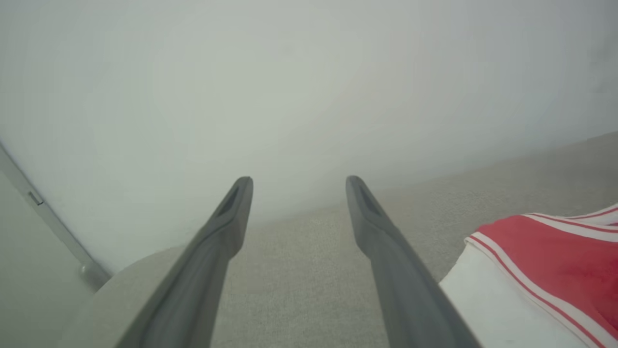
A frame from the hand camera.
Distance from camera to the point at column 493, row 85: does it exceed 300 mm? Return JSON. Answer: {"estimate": true}
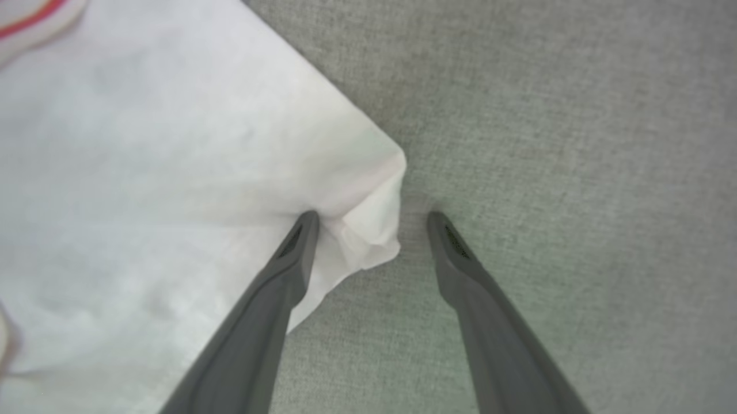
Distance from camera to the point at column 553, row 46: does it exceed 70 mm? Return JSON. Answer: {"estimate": true}
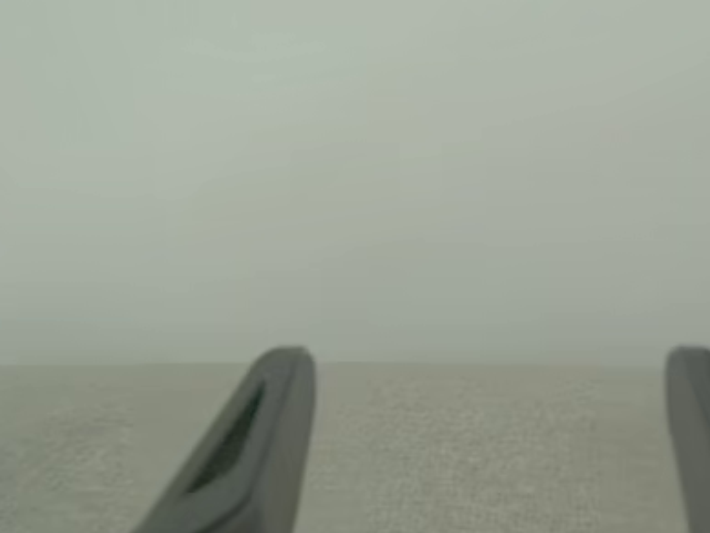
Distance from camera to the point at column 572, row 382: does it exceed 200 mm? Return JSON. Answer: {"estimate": true}
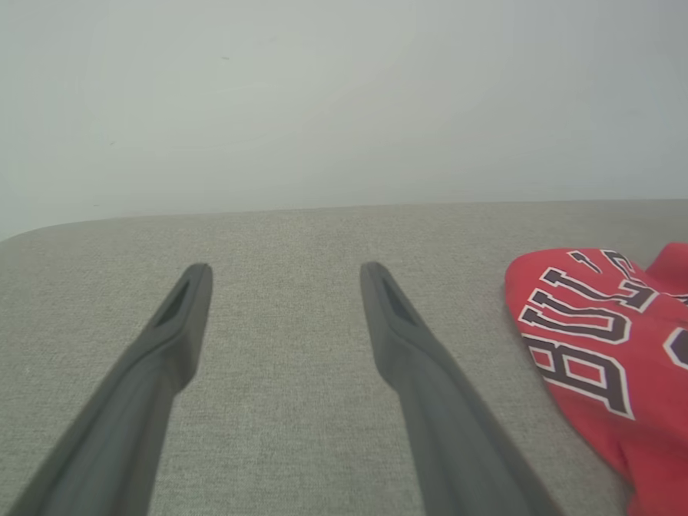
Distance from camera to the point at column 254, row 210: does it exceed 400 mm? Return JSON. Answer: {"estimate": true}
